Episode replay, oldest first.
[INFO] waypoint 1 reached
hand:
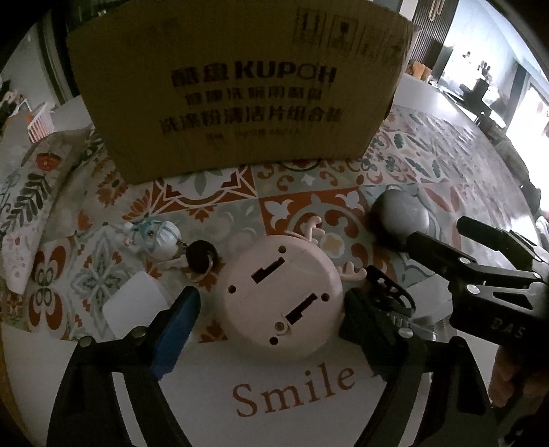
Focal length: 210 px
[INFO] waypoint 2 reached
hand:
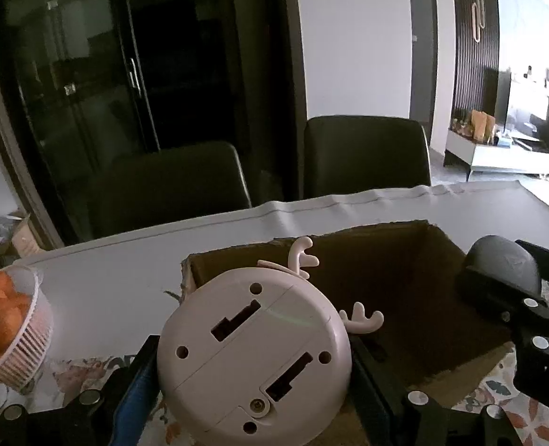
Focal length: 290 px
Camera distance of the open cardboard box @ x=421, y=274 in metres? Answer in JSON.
{"estimate_m": 0.270}
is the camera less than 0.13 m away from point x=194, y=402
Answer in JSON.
{"estimate": true}
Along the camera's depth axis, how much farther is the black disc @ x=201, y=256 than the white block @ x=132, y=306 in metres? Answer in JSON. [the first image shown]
{"estimate_m": 0.032}
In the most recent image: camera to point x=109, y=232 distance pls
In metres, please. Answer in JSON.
{"estimate_m": 0.570}
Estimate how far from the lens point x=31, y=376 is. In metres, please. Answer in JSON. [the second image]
{"estimate_m": 0.258}
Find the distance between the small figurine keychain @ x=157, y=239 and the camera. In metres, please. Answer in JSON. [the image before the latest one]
{"estimate_m": 0.117}
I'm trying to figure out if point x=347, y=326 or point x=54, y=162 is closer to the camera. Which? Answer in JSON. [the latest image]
{"estimate": "point x=347, y=326"}
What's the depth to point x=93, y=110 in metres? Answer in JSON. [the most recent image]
{"estimate_m": 1.153}
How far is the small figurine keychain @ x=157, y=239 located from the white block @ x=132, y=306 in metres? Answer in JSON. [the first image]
{"estimate_m": 0.044}
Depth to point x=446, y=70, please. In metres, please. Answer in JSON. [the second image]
{"estimate_m": 2.116}
